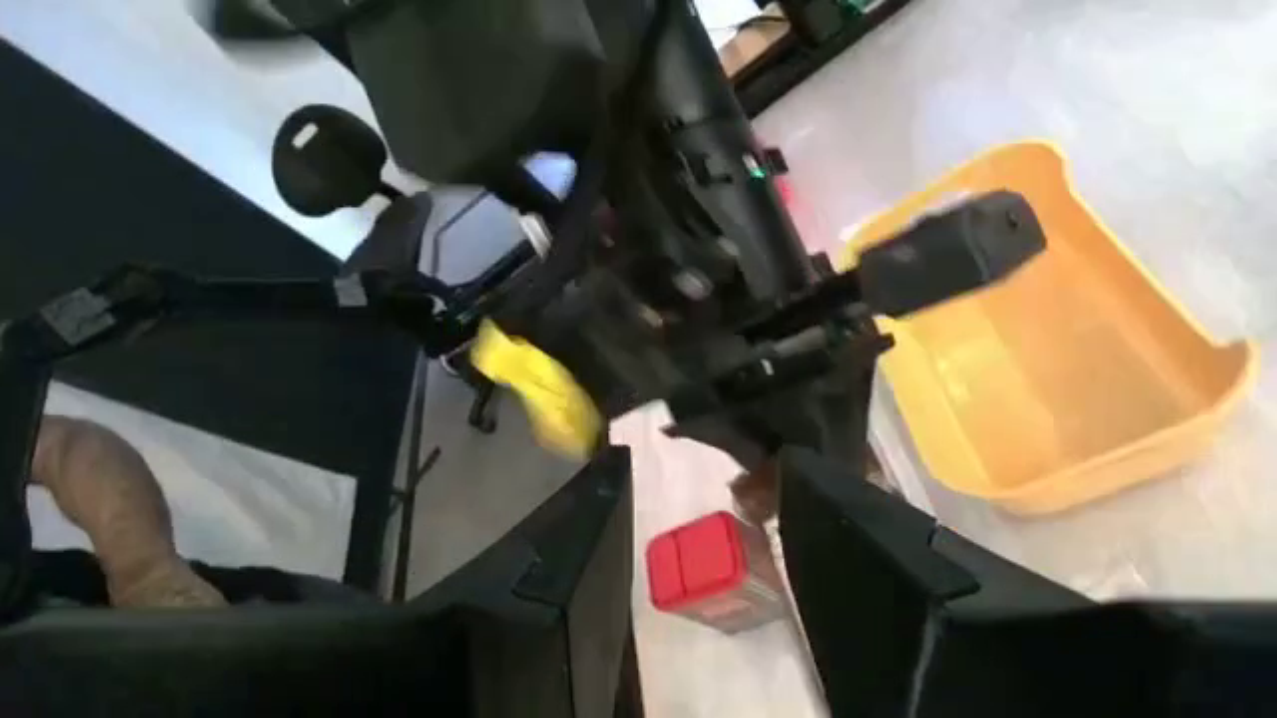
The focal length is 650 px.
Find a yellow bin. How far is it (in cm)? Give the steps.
Location: (1066, 385)
Edges: (903, 415), (1145, 271)
Apparent size = √((1145 − 903)² + (415 − 271)²) = 282 px
True size ≈ 14.8 cm
Depth = focal length × true size ÷ apparent size = 650 × 14.8 ÷ 282 = 34.1 cm
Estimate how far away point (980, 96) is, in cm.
52.6
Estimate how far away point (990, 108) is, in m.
0.515
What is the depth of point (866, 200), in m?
0.550
